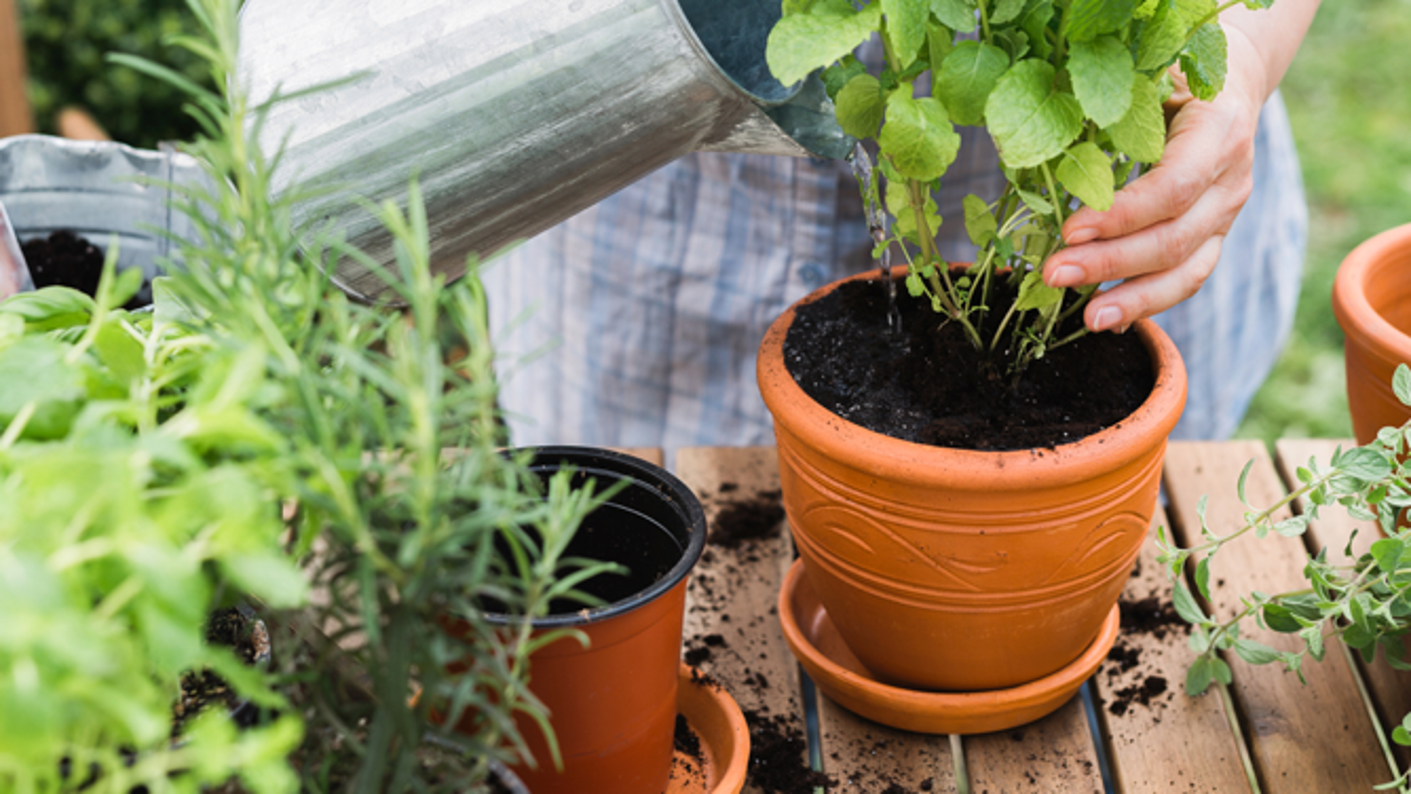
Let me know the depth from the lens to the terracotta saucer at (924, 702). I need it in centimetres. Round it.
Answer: 84 centimetres
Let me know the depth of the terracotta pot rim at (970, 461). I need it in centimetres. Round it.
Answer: 80 centimetres
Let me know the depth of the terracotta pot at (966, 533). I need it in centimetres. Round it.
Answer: 81 centimetres
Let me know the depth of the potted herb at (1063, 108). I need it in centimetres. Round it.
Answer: 78 centimetres
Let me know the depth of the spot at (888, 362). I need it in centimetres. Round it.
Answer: 89 centimetres
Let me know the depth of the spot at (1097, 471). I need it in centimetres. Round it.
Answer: 80 centimetres
